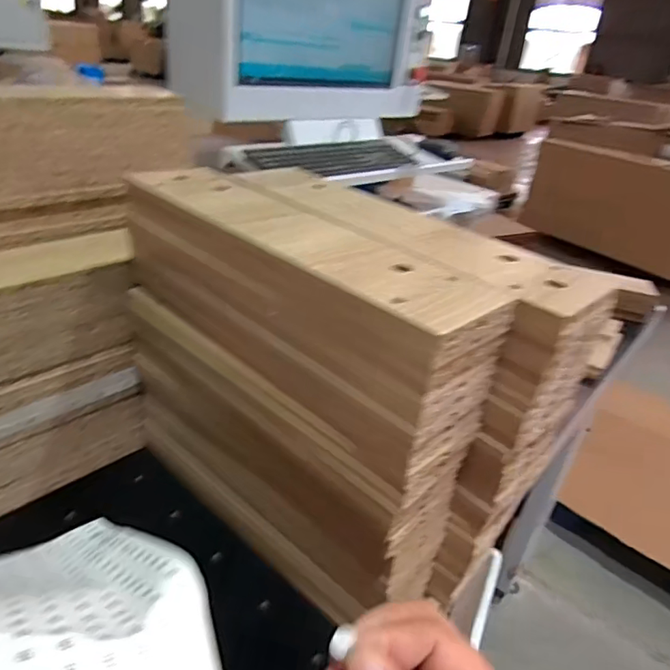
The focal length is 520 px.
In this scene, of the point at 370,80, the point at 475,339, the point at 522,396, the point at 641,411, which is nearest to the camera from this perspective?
the point at 475,339

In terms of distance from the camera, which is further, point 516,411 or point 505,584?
point 505,584

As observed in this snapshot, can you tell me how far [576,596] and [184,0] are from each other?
186.3 cm

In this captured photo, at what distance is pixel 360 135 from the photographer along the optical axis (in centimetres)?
129.2

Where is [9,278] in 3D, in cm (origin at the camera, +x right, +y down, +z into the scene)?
(-33.1, -5.8, 52.7)

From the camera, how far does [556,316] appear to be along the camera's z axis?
1.101 feet

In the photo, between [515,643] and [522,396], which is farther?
[515,643]

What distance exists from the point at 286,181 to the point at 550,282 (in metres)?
0.298

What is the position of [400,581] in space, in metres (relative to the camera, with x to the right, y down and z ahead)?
(0.055, 0.210, 0.441)

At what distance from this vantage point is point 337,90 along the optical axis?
1.221m

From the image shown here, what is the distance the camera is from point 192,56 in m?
1.031

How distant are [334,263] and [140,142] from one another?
0.413 m

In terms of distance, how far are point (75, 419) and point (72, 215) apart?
0.235 m

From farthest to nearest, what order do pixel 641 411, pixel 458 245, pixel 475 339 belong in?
pixel 641 411 → pixel 458 245 → pixel 475 339

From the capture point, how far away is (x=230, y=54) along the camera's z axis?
1000 millimetres

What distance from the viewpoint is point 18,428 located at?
54.8 centimetres

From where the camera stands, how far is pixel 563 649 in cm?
150.8

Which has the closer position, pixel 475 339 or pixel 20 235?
pixel 475 339

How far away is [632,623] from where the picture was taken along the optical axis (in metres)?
1.507

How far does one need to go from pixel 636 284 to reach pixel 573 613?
1.027 meters

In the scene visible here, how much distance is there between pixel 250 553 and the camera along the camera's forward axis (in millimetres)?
560

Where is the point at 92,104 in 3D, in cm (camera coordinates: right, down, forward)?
(-27.6, -26.2, 59.0)
